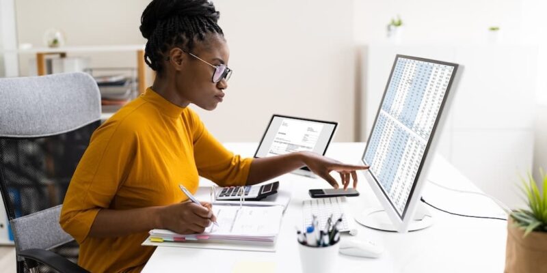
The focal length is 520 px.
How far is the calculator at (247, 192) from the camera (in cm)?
156.2
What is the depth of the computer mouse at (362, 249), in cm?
111.9
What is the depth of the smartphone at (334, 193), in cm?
157.3
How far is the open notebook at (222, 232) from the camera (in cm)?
117.8
